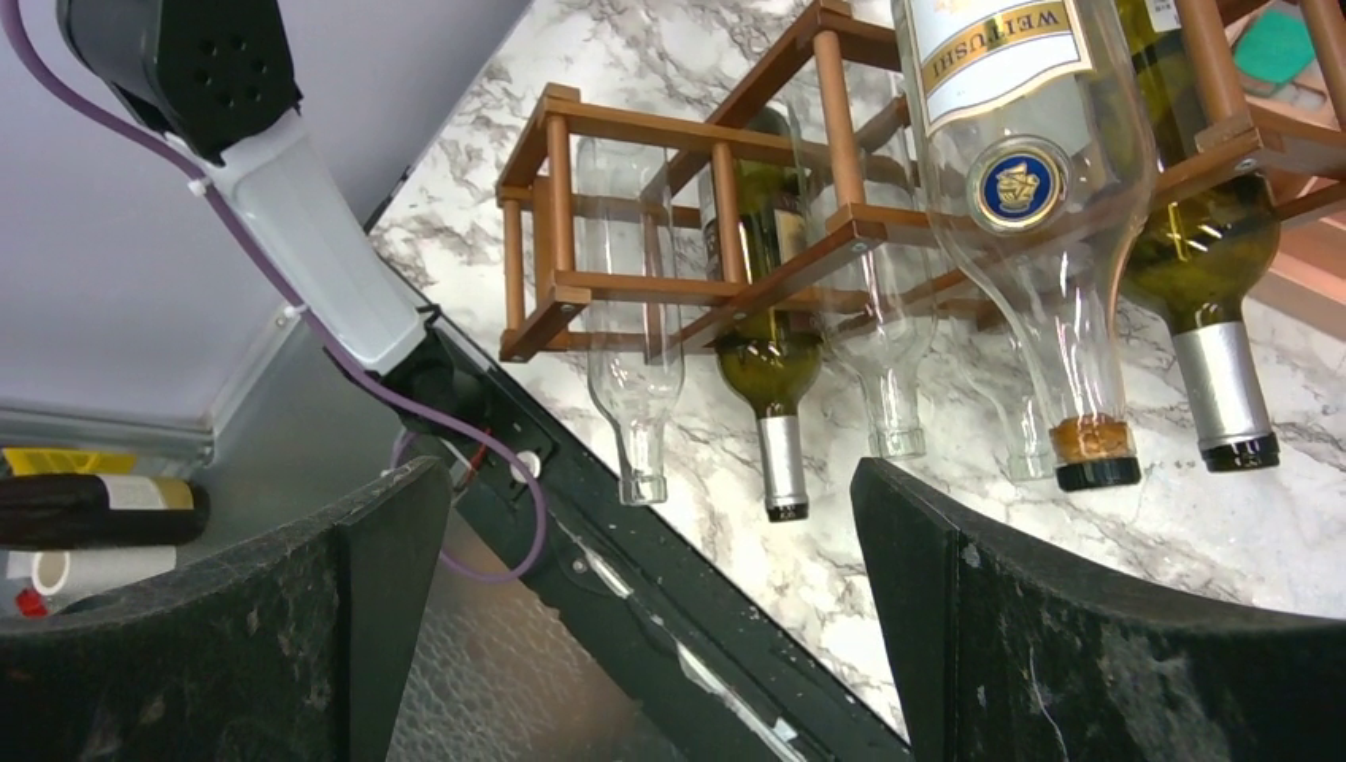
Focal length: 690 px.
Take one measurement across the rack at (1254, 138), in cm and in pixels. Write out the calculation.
True size ~ 27.1 cm
Edge pixels: (505, 256), (895, 132)
Apparent size = sqrt((895 - 505)**2 + (256 - 132)**2) = 409 px
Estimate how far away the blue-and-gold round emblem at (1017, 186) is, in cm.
26.8
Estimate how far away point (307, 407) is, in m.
0.726
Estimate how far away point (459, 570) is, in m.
0.625
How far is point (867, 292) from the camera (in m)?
0.386
